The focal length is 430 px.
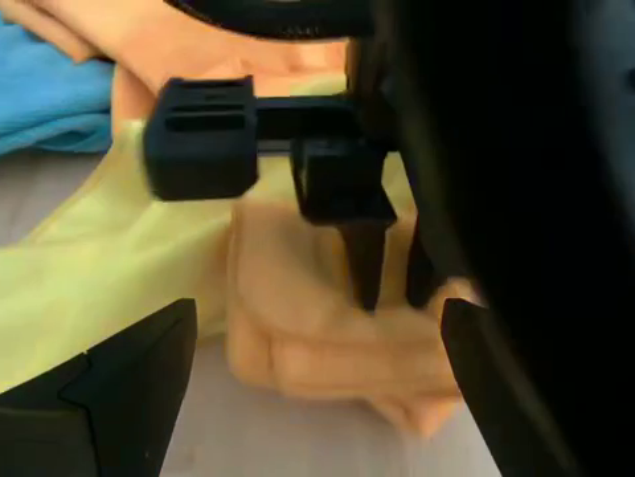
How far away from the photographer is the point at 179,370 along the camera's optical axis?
0.296 feet

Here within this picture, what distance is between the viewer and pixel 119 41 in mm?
240

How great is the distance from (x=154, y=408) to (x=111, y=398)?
0.056ft

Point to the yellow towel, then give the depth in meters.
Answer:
(27, 305), 0.166 meters

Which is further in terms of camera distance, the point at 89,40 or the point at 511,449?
the point at 89,40

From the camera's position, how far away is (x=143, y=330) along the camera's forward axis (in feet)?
0.27

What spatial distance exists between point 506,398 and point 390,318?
3.31 inches

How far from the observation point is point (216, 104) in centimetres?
12.3

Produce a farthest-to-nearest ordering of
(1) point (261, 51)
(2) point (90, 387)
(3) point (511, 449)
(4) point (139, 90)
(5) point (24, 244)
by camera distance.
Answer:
(1) point (261, 51)
(4) point (139, 90)
(5) point (24, 244)
(3) point (511, 449)
(2) point (90, 387)

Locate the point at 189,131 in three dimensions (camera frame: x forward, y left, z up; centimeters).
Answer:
(11.8, 3.6, 3.0)

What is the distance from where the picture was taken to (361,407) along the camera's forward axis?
205mm

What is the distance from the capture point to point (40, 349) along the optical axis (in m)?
0.16

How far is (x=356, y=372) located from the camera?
0.16 metres

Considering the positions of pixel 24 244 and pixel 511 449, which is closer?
pixel 511 449

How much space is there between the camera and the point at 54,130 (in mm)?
217

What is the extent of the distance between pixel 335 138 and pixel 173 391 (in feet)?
0.28

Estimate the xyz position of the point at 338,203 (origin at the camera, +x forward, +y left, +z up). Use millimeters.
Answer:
(138, -6, 11)

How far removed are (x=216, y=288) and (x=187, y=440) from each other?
0.06 m
